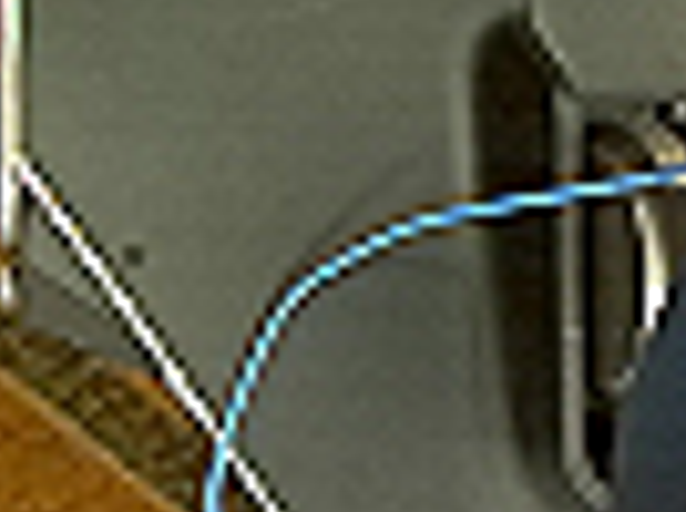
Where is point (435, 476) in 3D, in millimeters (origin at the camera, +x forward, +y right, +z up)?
(393, 39, -91)

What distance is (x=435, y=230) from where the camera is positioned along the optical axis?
40.3 cm

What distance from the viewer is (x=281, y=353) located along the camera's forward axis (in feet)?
1.279

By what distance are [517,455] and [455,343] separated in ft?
0.177

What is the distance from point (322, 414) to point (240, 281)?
6.4 cm

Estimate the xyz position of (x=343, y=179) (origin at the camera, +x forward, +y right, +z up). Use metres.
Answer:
(0.397, 0.000, 0.033)

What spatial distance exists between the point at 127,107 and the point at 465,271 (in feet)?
0.514

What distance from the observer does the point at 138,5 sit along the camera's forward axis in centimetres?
39.1

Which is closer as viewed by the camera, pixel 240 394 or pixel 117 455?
pixel 240 394

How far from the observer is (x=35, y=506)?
711mm

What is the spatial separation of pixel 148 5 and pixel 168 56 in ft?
0.077

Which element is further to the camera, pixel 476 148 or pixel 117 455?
pixel 117 455

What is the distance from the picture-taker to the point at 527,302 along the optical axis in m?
0.394

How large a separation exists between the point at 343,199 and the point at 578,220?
9.9 cm

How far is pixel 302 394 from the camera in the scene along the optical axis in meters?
0.388

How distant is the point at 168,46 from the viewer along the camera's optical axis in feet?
1.286

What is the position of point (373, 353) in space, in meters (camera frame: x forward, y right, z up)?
(0.392, 0.013, -0.040)

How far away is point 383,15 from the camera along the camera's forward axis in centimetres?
40.7

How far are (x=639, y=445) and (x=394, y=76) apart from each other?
0.983 ft

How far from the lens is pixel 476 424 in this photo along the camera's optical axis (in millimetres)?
396
